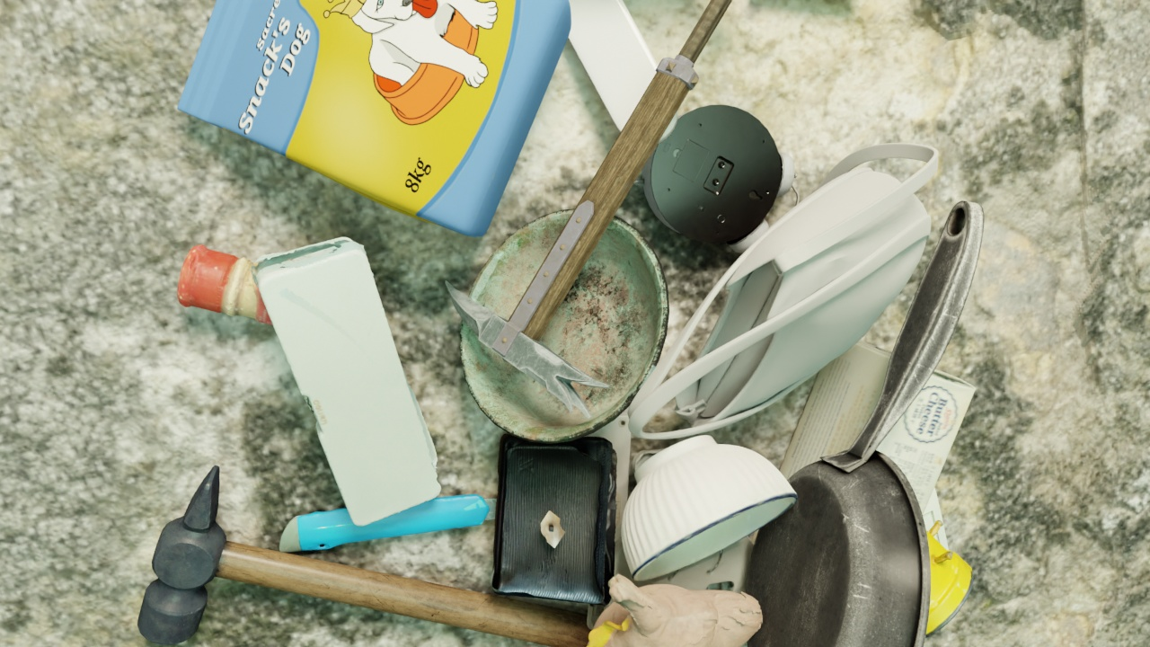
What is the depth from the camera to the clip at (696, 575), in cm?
61.0
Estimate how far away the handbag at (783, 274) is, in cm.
51.6
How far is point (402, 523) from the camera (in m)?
0.599
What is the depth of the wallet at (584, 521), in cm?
58.8
